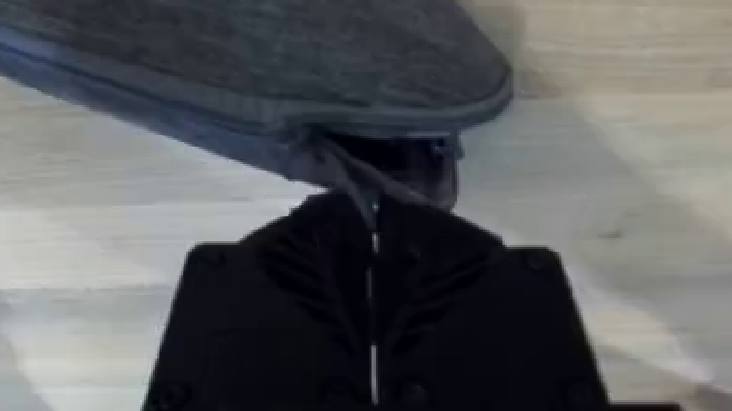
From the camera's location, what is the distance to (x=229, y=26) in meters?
0.190

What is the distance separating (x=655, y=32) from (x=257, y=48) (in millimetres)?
174

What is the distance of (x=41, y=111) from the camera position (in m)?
0.280

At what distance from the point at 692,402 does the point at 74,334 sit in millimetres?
341

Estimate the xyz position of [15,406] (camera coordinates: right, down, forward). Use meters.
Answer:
(-0.188, 0.107, 0.370)

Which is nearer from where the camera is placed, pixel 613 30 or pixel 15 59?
pixel 15 59

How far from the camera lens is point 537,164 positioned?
305 millimetres

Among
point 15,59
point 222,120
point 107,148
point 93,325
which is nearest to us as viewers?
point 15,59

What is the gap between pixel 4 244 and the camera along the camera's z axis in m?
0.314

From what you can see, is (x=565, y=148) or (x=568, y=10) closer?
(x=568, y=10)

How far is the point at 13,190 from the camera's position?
0.299 m

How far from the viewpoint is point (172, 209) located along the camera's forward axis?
30.9 cm

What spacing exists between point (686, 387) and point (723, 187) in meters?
0.133

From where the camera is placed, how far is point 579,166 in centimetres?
30.7

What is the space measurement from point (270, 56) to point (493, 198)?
0.154 meters

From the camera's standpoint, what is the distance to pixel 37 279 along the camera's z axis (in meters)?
0.326

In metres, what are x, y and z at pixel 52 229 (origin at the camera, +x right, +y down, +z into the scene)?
(-0.144, 0.011, 0.312)

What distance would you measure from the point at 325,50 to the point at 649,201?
192 millimetres

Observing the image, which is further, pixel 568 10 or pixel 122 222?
pixel 122 222

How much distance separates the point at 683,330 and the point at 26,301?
33.6cm

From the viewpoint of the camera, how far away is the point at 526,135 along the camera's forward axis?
29.7cm

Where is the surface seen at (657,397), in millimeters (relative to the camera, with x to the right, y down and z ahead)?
(165, 109, 391)

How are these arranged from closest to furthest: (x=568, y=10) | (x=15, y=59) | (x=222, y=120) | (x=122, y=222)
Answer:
(x=15, y=59)
(x=222, y=120)
(x=568, y=10)
(x=122, y=222)
